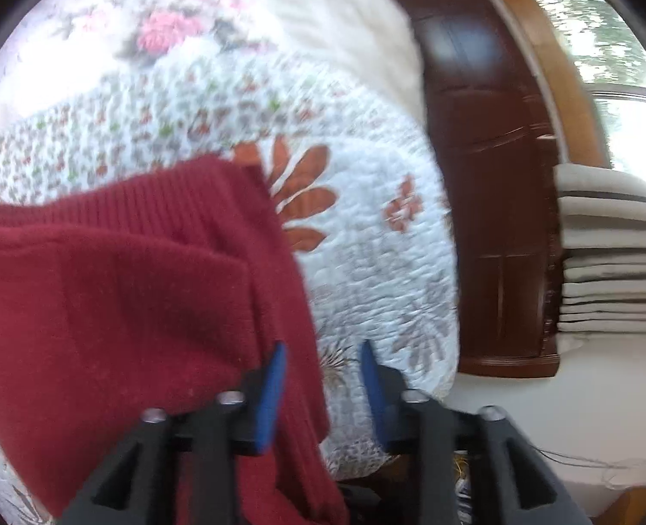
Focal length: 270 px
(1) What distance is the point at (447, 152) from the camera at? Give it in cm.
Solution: I'd estimate 73.6cm.
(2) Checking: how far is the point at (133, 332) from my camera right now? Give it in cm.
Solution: That's 11.0cm.
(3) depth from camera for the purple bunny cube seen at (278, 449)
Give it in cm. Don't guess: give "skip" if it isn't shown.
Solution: skip
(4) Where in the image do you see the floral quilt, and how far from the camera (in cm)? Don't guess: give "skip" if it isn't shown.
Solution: (366, 253), 30.1cm
